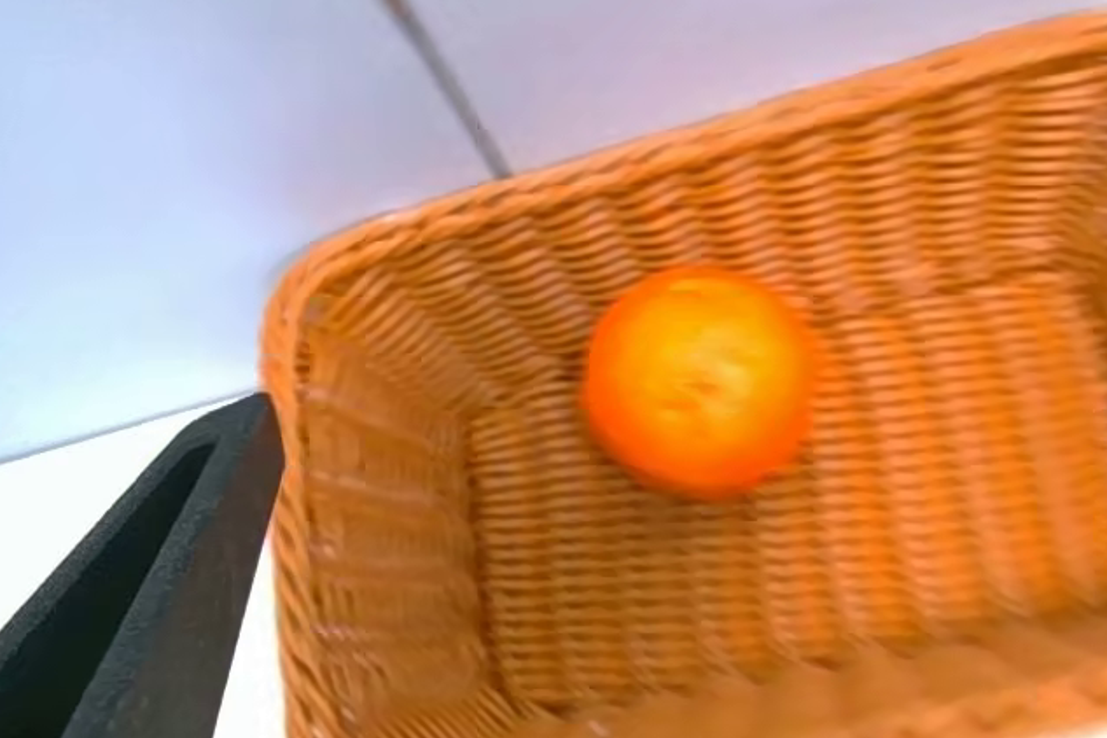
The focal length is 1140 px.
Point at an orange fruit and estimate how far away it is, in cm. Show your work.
Pixel: (702, 345)
Edges: (680, 493), (717, 269)
Span in pixels = sqrt((717 - 680)^2 + (493 - 269)^2) = 227 px
True span: about 6.6 cm
Distance = focal length * true span / span in pixels = 1140 * 6.6 / 227 = 33.1 cm
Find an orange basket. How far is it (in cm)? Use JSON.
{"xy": [593, 656], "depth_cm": 38.0}
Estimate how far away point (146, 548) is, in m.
0.096
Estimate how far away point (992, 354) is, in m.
0.374
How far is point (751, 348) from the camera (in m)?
0.324
